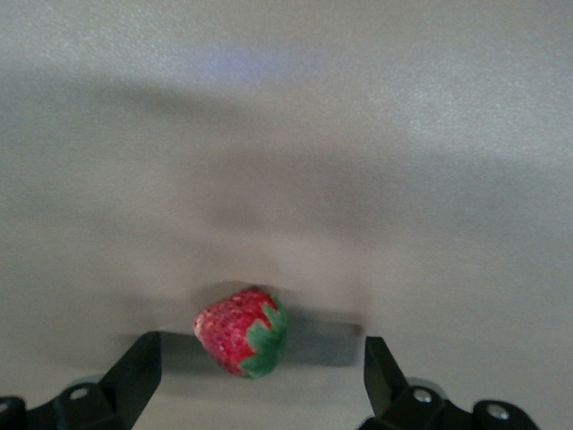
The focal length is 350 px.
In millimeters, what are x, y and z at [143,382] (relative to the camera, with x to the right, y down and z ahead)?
(-56, 64, 132)

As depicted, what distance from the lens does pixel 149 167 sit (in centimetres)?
12.4

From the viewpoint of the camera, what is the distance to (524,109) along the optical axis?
12.7cm

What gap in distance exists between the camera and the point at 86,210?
5.00 inches

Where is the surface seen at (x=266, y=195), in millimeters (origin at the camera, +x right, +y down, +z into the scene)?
(-8, -8, 130)

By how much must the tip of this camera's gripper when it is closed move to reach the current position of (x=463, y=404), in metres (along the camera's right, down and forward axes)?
(0.096, 0.032, 0.003)

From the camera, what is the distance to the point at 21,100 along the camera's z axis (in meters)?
0.12

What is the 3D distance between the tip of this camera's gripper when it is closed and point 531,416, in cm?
13.8

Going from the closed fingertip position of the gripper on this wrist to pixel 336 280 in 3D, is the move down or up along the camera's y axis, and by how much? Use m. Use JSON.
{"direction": "up", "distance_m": 0.033}

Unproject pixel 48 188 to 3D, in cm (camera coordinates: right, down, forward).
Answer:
(-8.6, -1.0, 12.4)

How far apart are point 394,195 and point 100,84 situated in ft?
0.37

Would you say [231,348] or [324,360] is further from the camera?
[324,360]

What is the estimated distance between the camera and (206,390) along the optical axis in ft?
0.51

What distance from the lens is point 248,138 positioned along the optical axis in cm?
12.4

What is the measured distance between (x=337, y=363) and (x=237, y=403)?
49 millimetres

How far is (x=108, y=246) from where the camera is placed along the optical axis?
13.2 cm

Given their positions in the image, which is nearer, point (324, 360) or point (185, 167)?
point (185, 167)

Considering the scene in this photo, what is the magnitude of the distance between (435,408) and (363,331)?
0.05 metres

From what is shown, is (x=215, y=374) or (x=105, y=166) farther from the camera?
(x=215, y=374)

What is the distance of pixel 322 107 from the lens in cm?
12.2

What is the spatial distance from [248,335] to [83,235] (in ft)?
0.24

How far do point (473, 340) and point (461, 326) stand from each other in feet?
0.03

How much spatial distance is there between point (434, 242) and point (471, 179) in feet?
0.09

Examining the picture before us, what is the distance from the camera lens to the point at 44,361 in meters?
0.14

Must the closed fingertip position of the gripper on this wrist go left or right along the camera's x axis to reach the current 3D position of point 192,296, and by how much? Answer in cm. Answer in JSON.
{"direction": "left", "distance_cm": 2.8}
